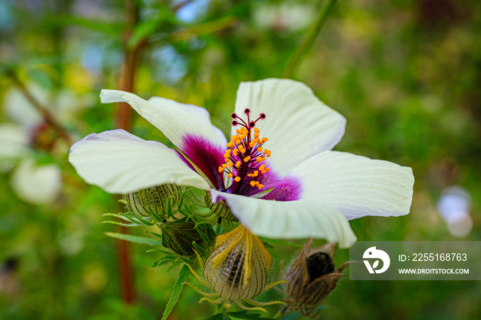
<question>Compute the norm of the vector from the green leaf @ 134,238 to the dried seed pod @ 312,277.</question>
<answer>~38 millimeters</answer>
<question>Find the real distance, not the image one, between the white petal @ 288,218 and the purple flower center @ 245,154.</question>
<answer>~34 millimeters</answer>
<question>For the dried seed pod @ 312,277 and the white petal @ 288,218, which is farther from the camera?</question>
<answer>the dried seed pod</answer>
<question>What's the depth of the green leaf @ 134,238 in this frame?</question>
<answer>~120 millimeters</answer>
